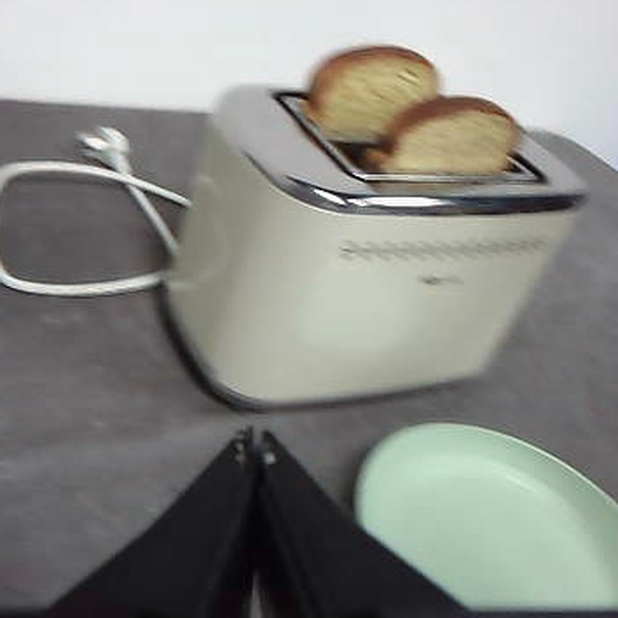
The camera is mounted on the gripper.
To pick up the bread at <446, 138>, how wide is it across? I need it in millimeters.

around 48 mm

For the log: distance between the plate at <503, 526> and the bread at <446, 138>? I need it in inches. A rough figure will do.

around 10 in

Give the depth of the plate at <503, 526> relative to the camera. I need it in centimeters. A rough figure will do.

around 51 cm

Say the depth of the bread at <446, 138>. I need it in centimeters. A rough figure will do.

around 47 cm

